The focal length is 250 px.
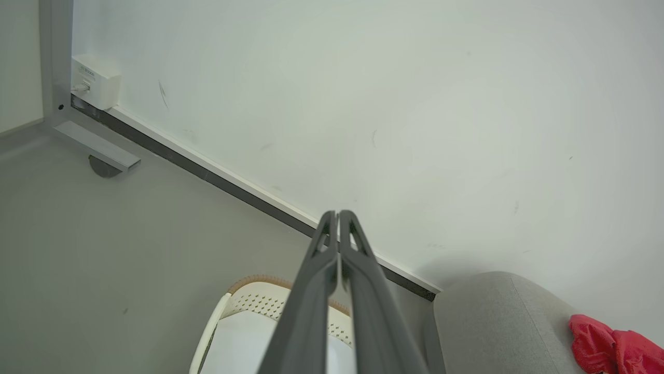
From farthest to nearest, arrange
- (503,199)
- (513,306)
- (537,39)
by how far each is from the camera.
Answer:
(503,199) > (513,306) > (537,39)

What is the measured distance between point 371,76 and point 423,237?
0.47m

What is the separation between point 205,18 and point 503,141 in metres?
0.69

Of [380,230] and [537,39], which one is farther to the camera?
[380,230]

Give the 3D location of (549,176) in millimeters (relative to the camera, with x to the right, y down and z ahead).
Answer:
(529, -52, 599)

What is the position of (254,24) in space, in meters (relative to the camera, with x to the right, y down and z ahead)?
(-0.153, -0.345, 0.490)

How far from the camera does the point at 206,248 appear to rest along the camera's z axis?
1.894 feet

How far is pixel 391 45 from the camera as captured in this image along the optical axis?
0.49 meters

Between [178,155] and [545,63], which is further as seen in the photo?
[178,155]

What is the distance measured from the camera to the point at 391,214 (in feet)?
2.35

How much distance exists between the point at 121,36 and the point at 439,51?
67.3 cm

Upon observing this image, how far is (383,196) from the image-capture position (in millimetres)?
682

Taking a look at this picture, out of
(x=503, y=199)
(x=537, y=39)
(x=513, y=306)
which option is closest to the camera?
(x=537, y=39)

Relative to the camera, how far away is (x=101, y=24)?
512mm

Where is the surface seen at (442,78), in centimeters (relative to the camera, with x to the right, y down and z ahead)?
(22.5, -24.5, 50.9)

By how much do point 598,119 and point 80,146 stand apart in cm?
110.0

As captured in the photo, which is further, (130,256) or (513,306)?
(513,306)

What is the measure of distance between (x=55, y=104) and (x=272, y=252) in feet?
1.80

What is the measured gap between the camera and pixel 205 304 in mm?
496

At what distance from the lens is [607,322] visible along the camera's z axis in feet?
2.85

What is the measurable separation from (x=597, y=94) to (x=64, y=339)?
1044 millimetres

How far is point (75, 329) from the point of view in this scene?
0.36 m

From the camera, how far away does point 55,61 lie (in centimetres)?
41.7
